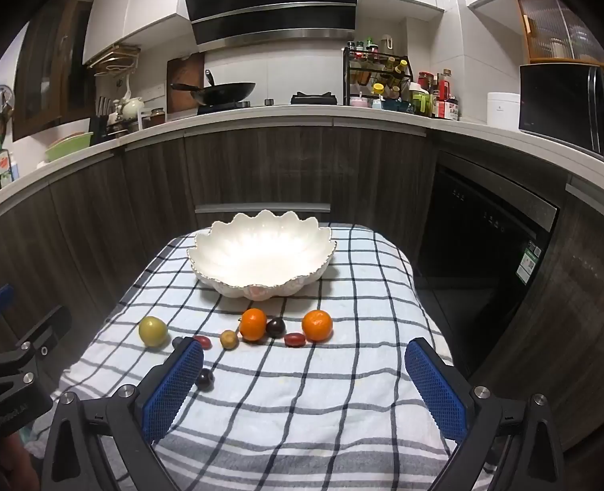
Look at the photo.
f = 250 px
### Depth estimate for the empty bowl at (261, 255), please.
about 52.7 centimeters

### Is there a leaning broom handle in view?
no

